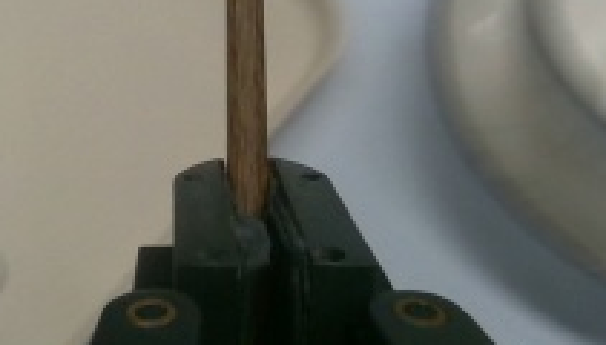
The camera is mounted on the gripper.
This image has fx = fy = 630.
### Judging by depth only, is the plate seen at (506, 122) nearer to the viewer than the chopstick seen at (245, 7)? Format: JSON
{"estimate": false}

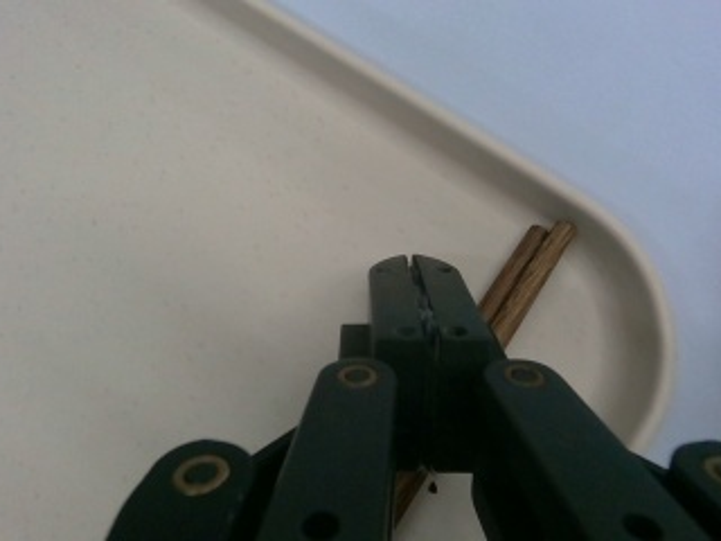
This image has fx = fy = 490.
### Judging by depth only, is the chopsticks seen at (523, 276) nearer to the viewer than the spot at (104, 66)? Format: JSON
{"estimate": true}

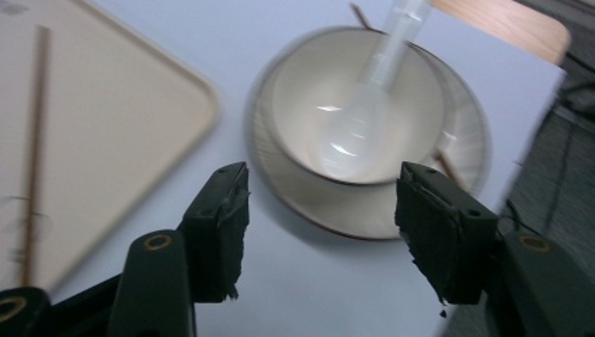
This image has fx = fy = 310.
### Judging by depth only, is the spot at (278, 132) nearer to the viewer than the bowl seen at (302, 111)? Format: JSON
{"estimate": true}

